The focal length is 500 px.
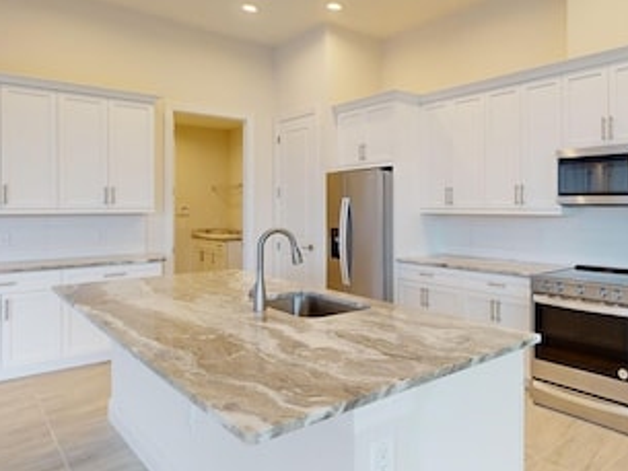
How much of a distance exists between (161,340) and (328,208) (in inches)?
133

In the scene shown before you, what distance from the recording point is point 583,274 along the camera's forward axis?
2.96m

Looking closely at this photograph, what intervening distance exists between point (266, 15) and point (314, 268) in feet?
8.39

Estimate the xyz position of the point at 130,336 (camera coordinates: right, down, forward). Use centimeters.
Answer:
(-59, 34, 196)

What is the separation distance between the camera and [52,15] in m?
4.92

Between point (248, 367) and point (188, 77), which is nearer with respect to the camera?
point (248, 367)

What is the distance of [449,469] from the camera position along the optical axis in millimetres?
1537

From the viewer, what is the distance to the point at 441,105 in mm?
4209

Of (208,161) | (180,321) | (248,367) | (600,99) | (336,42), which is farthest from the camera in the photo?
(208,161)

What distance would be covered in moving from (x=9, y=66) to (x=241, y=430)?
474cm

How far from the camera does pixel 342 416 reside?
1.36 meters

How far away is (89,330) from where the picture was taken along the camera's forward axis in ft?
15.4

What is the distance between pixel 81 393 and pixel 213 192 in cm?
474

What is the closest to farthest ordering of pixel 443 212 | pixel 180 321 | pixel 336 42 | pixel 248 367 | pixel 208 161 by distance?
pixel 248 367 < pixel 180 321 < pixel 443 212 < pixel 336 42 < pixel 208 161

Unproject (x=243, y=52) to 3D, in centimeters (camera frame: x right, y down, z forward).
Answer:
(-70, -205, 578)

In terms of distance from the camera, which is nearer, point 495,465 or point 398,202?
point 495,465

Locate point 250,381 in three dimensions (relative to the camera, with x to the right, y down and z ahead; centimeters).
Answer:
(-14, 37, 140)

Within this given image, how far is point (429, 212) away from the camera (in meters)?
4.46

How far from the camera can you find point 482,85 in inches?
148

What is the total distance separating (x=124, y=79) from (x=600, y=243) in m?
4.54

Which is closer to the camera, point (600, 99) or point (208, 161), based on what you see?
point (600, 99)

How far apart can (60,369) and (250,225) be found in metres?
2.13

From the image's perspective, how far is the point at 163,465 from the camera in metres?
2.68
